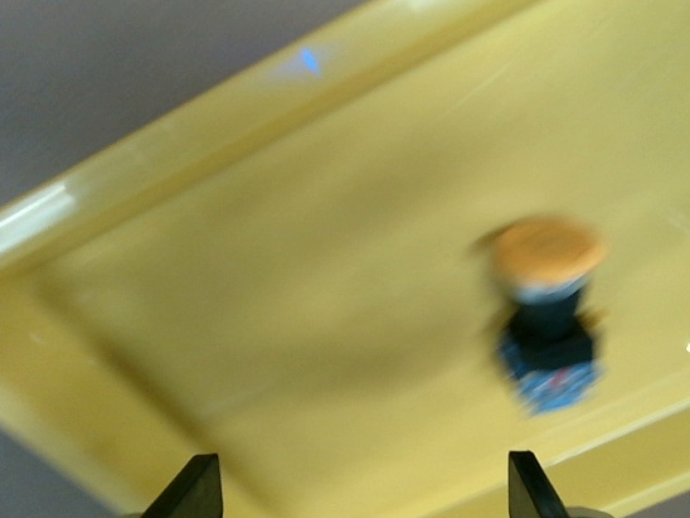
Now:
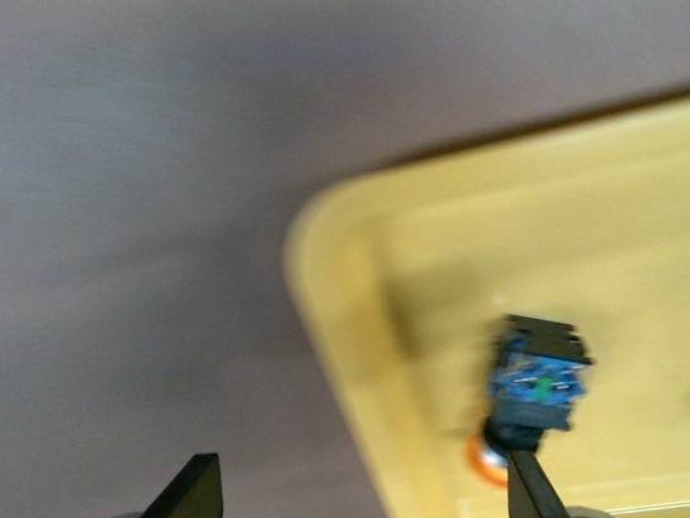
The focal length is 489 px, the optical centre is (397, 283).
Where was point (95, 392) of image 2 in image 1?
out of view
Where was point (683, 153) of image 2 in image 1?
[329, 126]
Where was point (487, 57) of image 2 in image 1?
[59, 79]
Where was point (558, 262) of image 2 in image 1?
[264, 271]
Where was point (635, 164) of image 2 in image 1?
[285, 151]
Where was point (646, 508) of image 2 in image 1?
[496, 485]
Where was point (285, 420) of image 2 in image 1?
[74, 505]
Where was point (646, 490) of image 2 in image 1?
[487, 469]
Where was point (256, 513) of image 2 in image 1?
out of view
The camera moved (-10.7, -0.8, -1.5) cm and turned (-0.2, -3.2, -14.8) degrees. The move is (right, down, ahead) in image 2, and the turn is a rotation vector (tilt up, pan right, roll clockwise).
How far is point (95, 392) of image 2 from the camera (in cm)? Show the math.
Same point in image 1: out of view, so can't triangulate
Estimated depth ≈ 25.9 cm
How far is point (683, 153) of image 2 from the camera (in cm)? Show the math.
Same point in image 1: (329, 126)
Lens distortion: small
Corrected for the turn = (329, 126) rotated by (0.2, 3.2, 14.8) degrees = (399, 116)
Parallax in x = 399 − 683 = -284 px
Pixels from centre = 399 − 397 = 2 px
Depth = (focal length × move right − pixels from centre × move ahead) ÷ parallax = (489 × (-10.7) − 2 × (-1.5)) ÷ (-284) = (-5232.3 − (-3)) ÷ (-284) = -5229.3 ÷ (-284) = 18.4 cm
